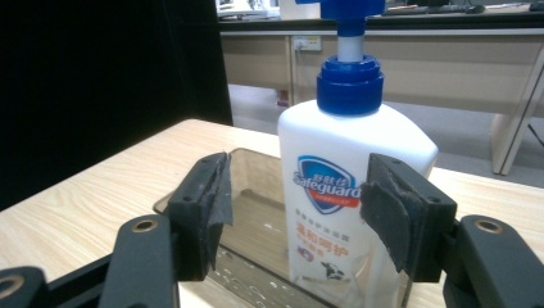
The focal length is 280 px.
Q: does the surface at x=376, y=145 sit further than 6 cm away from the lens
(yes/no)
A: yes
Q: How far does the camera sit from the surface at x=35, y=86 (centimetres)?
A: 107.3 cm
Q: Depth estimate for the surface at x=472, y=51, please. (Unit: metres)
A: 1.226 m
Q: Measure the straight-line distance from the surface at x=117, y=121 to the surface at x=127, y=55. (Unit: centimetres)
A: 32.2 cm
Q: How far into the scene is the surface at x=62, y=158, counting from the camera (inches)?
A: 47.3 in
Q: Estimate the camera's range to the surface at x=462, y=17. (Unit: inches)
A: 33.3 in
